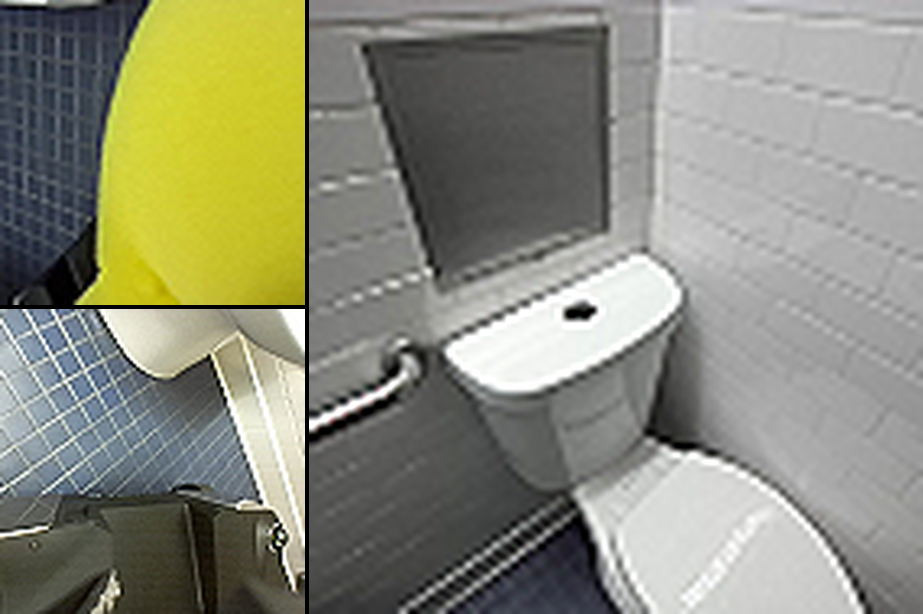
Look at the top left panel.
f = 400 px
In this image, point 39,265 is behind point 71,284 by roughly 44.0cm.
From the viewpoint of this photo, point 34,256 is 99.1cm away.
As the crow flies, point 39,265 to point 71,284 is 47.9cm.
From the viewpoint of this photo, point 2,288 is 111.6cm away.
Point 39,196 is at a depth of 93.0cm.
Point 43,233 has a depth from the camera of 95.1cm.
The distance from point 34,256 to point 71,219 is 19.0cm.
